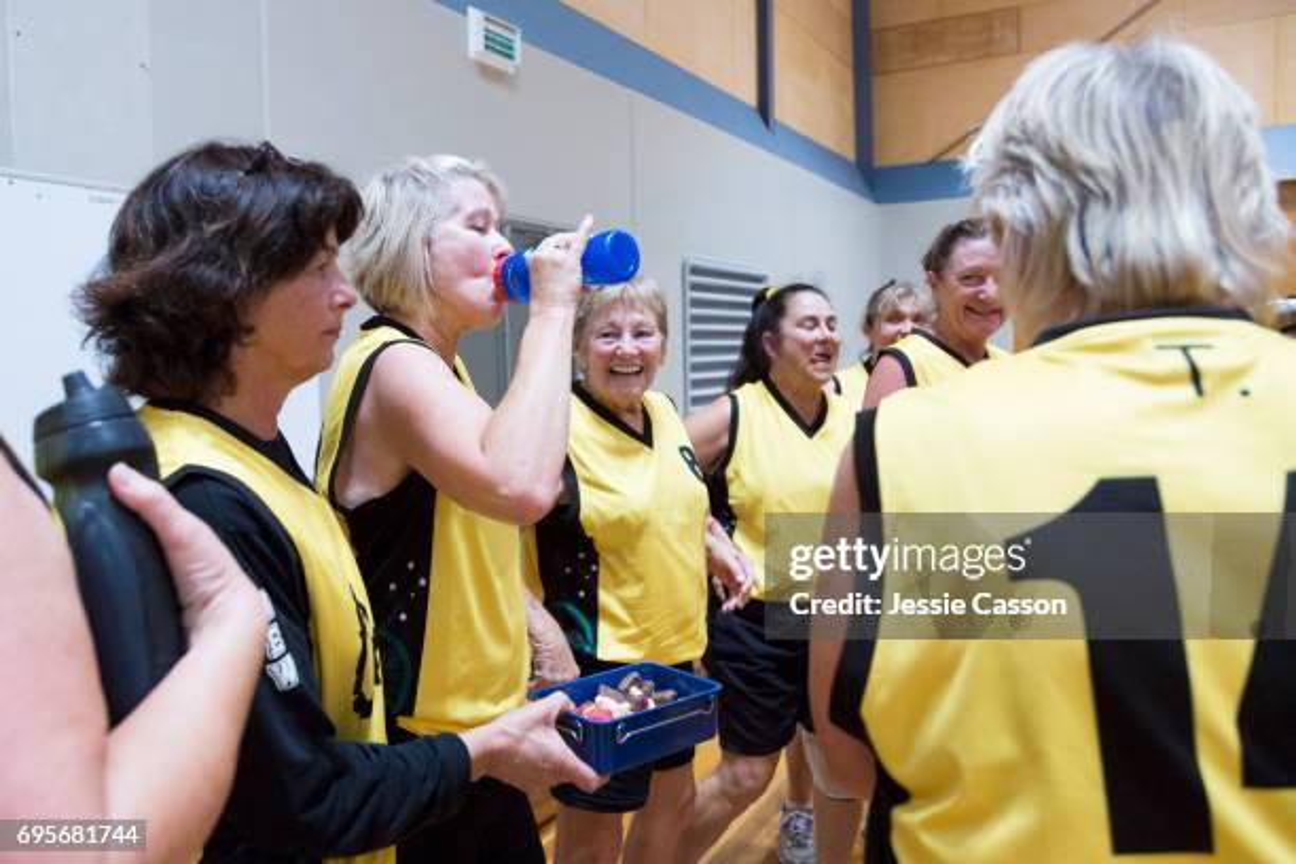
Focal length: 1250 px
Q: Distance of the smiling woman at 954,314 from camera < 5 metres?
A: yep
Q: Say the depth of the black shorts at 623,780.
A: about 2.02 metres
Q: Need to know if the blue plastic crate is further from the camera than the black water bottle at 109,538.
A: yep
